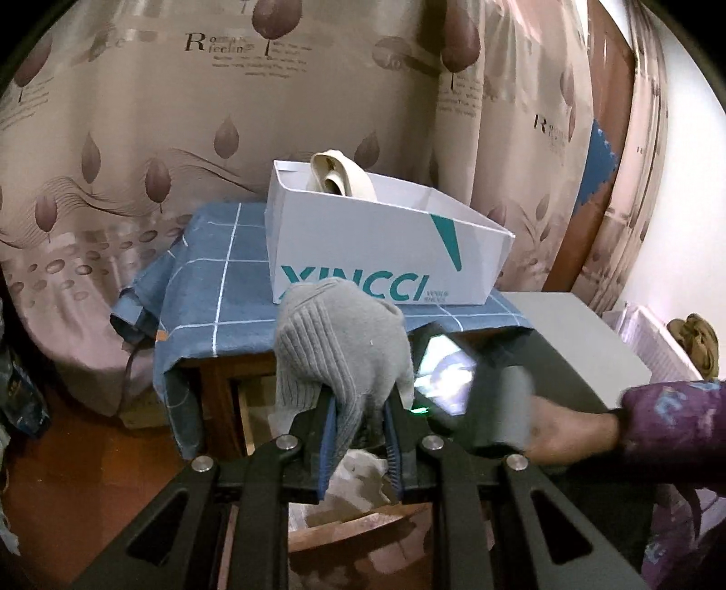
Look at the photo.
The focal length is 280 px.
What is the direct line distance between the spot at (417, 319) and the blue checked cloth near (218, 290) (inches)? Round it. 8
Given the blue checked cloth near (218, 290) and the spot at (511, 184), return the one farther from the camera. spot at (511, 184)
how far the spot at (511, 184) from the spot at (482, 154)
Use inches. Round it. 4
Tell me the distance from the viewpoint to the spot at (360, 273). Use inches. Round it. 11
